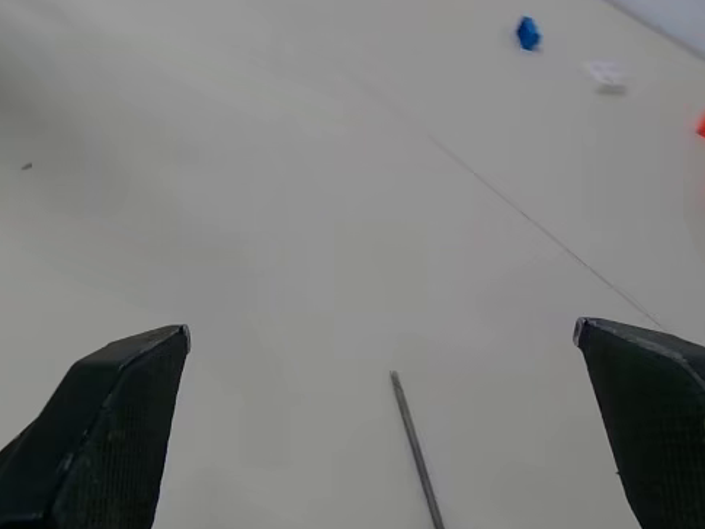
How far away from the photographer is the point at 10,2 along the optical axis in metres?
0.353

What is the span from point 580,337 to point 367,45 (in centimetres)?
38.5

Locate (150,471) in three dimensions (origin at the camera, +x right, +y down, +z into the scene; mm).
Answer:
(-29, 29, 79)

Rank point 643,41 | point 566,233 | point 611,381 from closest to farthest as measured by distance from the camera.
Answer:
point 611,381 < point 566,233 < point 643,41

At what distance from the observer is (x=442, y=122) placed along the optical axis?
402 millimetres

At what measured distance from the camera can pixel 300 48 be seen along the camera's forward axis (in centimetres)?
41.5

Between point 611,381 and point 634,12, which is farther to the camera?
point 634,12

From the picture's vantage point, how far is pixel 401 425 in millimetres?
235

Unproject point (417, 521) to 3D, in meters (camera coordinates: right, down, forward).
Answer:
(0.024, 0.095, 0.209)

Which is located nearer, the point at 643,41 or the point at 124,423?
the point at 124,423

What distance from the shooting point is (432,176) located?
0.359 m

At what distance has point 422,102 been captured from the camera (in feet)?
1.355

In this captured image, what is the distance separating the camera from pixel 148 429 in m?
0.080

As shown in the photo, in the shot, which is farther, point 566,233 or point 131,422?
point 566,233

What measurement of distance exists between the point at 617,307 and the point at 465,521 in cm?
17.0

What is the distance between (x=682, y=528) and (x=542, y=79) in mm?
470

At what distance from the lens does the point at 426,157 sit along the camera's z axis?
14.56 inches

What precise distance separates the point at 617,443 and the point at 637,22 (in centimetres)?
67.0

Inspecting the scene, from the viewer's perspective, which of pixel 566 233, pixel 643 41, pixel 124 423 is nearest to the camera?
pixel 124 423

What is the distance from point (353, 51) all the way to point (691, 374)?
0.402m

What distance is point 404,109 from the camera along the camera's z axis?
0.401 meters

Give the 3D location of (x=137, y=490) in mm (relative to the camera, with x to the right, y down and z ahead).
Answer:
(-29, 30, 74)
